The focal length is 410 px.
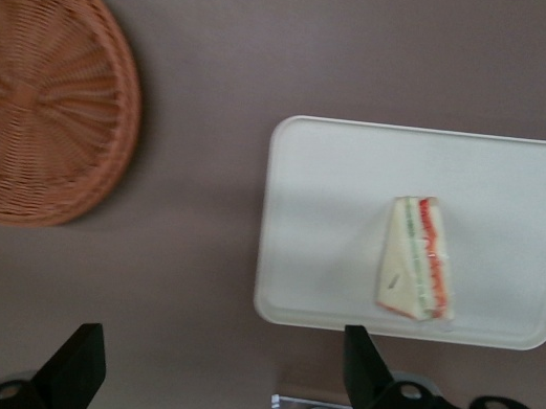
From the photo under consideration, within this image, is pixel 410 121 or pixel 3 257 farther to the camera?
pixel 3 257

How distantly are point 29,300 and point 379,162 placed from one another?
49.3 cm

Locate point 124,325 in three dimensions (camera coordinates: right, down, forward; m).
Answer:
(-0.202, 0.165, 0.545)

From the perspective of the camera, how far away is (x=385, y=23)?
0.45 meters

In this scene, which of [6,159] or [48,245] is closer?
[6,159]

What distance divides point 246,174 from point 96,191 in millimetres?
172

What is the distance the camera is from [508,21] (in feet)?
1.47

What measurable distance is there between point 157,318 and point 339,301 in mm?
242

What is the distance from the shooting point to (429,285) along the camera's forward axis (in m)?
0.46

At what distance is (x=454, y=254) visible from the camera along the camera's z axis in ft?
1.68

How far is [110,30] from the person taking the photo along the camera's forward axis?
0.40 m

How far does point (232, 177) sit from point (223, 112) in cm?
7.8

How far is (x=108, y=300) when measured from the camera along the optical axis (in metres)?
0.54

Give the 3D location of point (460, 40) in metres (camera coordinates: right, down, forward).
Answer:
(0.207, -0.182, 0.453)

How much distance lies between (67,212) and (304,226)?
278mm

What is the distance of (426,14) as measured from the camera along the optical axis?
0.45 meters

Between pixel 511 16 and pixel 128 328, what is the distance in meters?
0.60

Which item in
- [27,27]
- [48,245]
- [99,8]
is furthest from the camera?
[48,245]

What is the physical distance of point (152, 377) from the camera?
564 millimetres

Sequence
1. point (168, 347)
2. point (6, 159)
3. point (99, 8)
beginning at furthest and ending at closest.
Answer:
point (168, 347), point (6, 159), point (99, 8)

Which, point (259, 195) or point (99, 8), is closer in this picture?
point (99, 8)

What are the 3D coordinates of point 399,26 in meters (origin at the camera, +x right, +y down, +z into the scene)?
(0.140, -0.197, 0.450)

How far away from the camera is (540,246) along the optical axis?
0.51 metres
